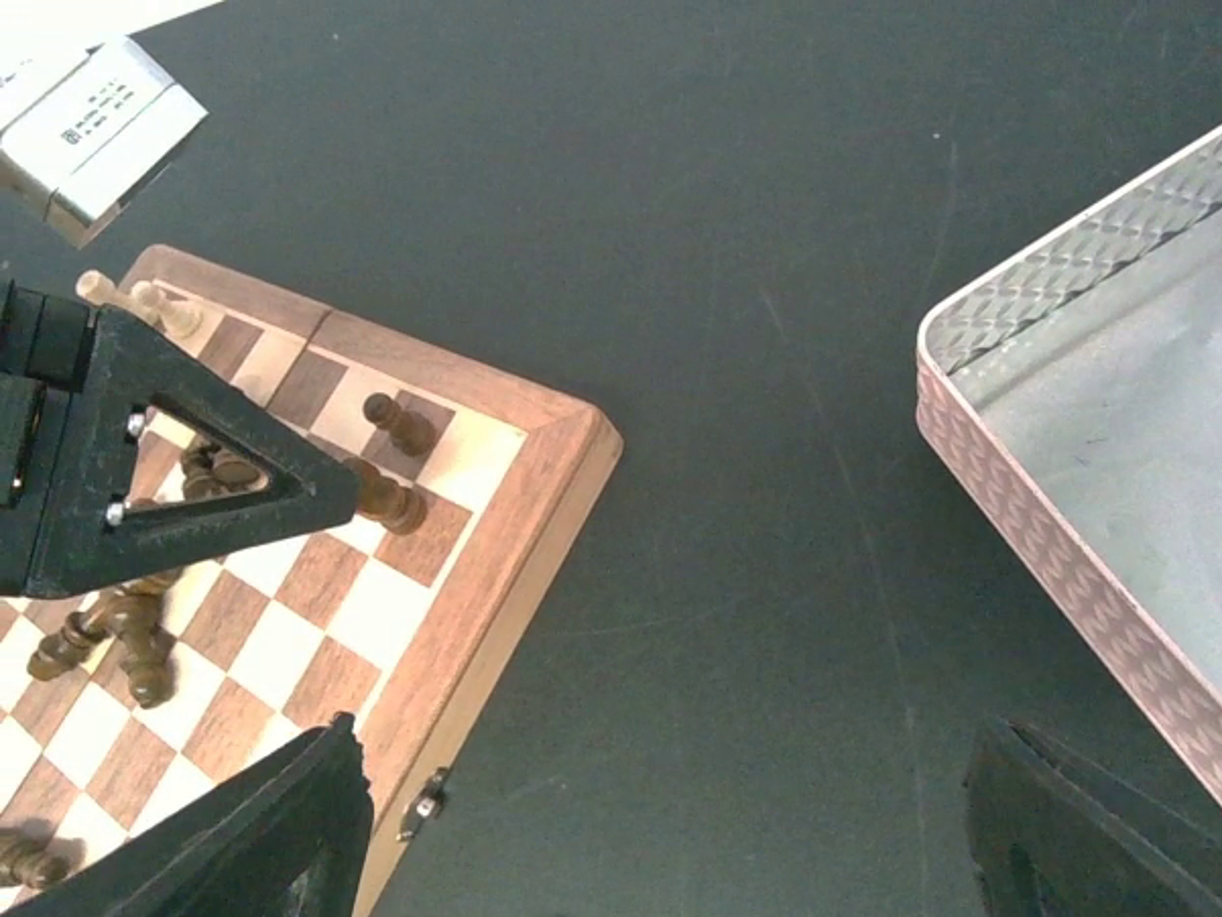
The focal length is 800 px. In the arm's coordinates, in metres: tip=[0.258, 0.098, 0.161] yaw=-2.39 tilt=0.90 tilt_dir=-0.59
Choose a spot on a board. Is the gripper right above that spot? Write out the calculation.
Board: pixel (369, 621)
Going straight down, the gripper lands at: (813, 808)
Gap right in the image: about -0.144 m
Gap up in the image: about 0.061 m
Image right, in the arm's axes = (cos(yaw), sin(yaw)) = (cos(-2.39), sin(-2.39)) = (-0.731, -0.683)
Image up, in the arm's axes = (-sin(yaw), cos(yaw)) = (0.683, -0.731)
Move = gap right * image right + gap up * image up = -0.144 * (-0.731, -0.683) + 0.061 * (0.683, -0.731) = (0.147, 0.054) m
New position = tip + move = (0.258, 0.098) + (0.147, 0.054) = (0.405, 0.152) m
Length of the move = sqrt(0.147^2 + 0.054^2) = 0.157 m
Lined up (within 0.02 m)? 0.157 >= 0.02, so no
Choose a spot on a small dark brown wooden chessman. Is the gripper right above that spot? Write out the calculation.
Small dark brown wooden chessman: pixel (413, 436)
Going straight down, the gripper lands at: (813, 808)
Gap right in the image: about -0.129 m
Gap up in the image: about 0.124 m
Image right, in the arm's axes = (cos(yaw), sin(yaw)) = (cos(-2.39), sin(-2.39)) = (-0.731, -0.683)
Image up, in the arm's axes = (-sin(yaw), cos(yaw)) = (0.683, -0.731)
Move = gap right * image right + gap up * image up = -0.129 * (-0.731, -0.683) + 0.124 * (0.683, -0.731) = (0.179, -0.003) m
New position = tip + move = (0.258, 0.098) + (0.179, -0.003) = (0.437, 0.095) m
Length of the move = sqrt(0.179^2 + (-0.003)^2) = 0.179 m
Lined up (within 0.02 m)? 0.179 >= 0.02, so no
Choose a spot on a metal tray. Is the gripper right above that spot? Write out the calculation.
Metal tray: pixel (1109, 381)
Going straight down, the gripper lands at: (813, 808)
Gap right in the image: about 0.102 m
Gap up in the image: about 0.124 m
Image right, in the arm's axes = (cos(yaw), sin(yaw)) = (cos(-2.39), sin(-2.39)) = (-0.731, -0.683)
Image up, in the arm's axes = (-sin(yaw), cos(yaw)) = (0.683, -0.731)
Move = gap right * image right + gap up * image up = 0.102 * (-0.731, -0.683) + 0.124 * (0.683, -0.731) = (0.010, -0.160) m
New position = tip + move = (0.258, 0.098) + (0.010, -0.160) = (0.268, -0.062) m
Length of the move = sqrt(0.010^2 + (-0.160)^2) = 0.160 m
Lined up (within 0.02 m)? 0.160 >= 0.02, so no
